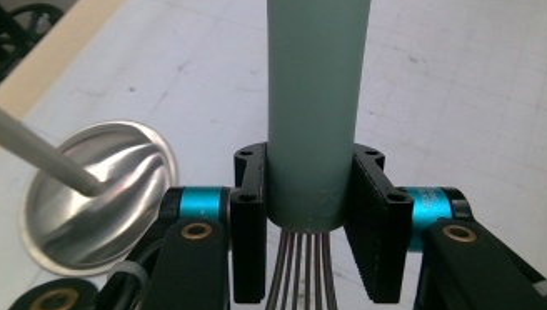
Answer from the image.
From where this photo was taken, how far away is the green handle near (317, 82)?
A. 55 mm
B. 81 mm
B.
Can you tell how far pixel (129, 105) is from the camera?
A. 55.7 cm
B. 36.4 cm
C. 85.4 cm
B.
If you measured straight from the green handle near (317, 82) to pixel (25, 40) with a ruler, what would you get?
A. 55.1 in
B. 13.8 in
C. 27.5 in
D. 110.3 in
A.
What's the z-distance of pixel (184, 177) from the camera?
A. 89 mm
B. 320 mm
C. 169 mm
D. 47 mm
B.
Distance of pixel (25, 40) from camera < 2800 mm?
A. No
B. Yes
B.
